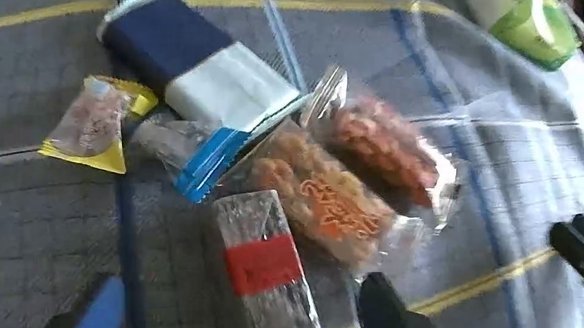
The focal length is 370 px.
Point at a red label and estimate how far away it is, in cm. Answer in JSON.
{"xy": [258, 266], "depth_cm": 13.1}
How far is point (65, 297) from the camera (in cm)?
14.4
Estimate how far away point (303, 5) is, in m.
0.245
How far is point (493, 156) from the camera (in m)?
0.220
